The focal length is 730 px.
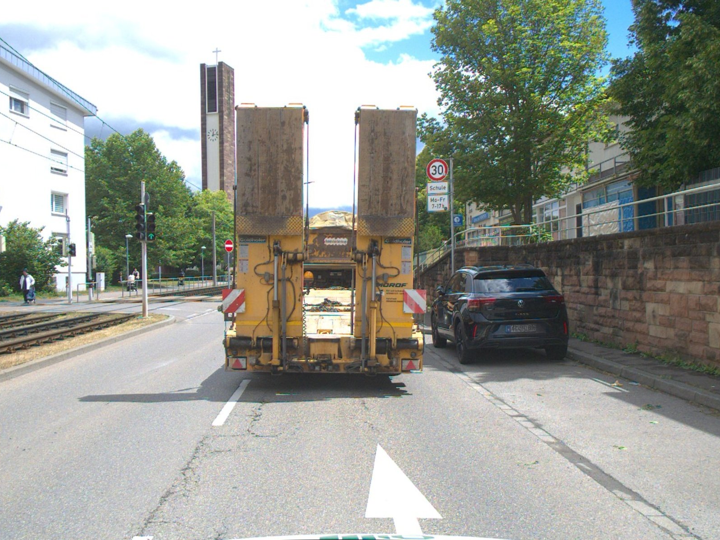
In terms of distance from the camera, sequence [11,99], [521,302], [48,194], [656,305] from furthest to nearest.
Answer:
[48,194]
[11,99]
[521,302]
[656,305]

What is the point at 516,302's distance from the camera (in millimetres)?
11673

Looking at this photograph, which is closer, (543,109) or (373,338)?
(373,338)

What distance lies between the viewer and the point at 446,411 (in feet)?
26.6

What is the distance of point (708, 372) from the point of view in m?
9.33

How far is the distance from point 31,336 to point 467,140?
13217 millimetres

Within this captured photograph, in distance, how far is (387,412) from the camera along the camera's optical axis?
8092 mm

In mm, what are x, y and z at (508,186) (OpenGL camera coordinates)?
(4481, 2391, -22014)

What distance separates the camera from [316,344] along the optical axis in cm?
921

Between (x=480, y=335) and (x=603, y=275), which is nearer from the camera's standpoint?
(x=480, y=335)

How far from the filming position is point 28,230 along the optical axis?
1602 inches

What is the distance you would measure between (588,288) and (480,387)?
5.06 meters

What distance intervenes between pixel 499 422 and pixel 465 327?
14.8 ft

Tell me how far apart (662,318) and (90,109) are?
47.9 meters

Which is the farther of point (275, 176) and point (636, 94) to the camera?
point (636, 94)

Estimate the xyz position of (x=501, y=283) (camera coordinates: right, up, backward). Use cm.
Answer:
(228, -21, -1176)

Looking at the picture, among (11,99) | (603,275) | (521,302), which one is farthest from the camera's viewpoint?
(11,99)

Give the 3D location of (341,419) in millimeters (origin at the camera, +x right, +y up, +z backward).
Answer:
(-191, -1479, -7535)

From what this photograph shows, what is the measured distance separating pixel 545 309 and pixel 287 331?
485cm

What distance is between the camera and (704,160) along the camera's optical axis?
1482 cm

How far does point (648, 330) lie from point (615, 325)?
4.13ft

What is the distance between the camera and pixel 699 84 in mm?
13173

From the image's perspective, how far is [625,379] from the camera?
389 inches
